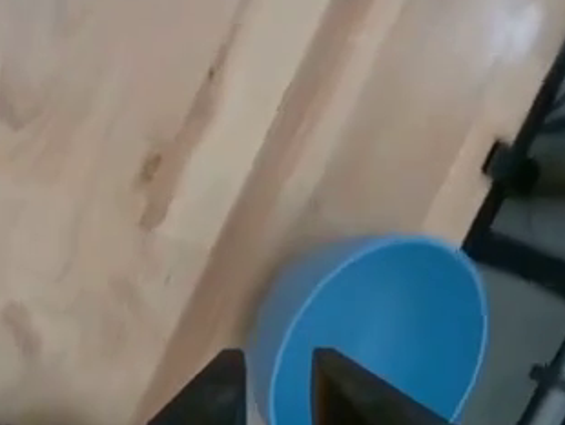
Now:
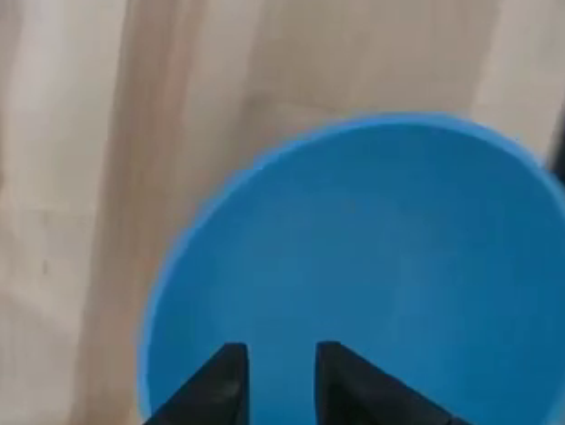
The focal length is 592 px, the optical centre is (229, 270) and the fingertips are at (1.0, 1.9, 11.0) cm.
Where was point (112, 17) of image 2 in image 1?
[257, 134]
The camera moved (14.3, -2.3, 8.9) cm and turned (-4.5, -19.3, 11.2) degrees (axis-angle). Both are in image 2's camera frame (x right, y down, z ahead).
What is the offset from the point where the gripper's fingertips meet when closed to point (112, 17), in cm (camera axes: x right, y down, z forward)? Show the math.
Match in image 1: (257, 134)
Lens distortion: small
Corrected for the turn = (257, 134) rotated by (4.5, 19.3, -11.2) degrees = (434, 49)
Disparity in x = 434 - 112 = 322 px
Pixels from centre = 434 - 229 = 205 px
Depth = (focal length × move right - pixels from centre × move ahead) / disparity = (592 × 14.3 - 205 × 8.9) / 322 = (8465.6 - 1824.5) / 322 = 6641.1 / 322 = 20.6 cm
Right of the camera = (x - centre x) × depth / focal length = (112 - 229) × 20.6 / 592 = -4.1 cm
Down from the camera = (y - centre y) × depth / focal length = (17 - 270) × 20.6 / 592 = -8.8 cm
Offset = (right, down, depth) - fingertips = (-4.1, -8.8, 20.6) - (1.0, 1.9, 11.0) = (-5.1, -10.7, 9.6) cm
Would closing now pinch that exact spot? no
